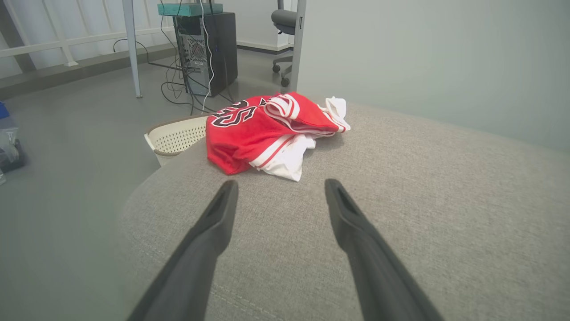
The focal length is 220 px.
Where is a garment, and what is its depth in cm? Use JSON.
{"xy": [266, 129], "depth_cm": 28.4}
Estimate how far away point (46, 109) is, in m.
1.208
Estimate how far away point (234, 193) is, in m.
0.097
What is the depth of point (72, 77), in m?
1.454
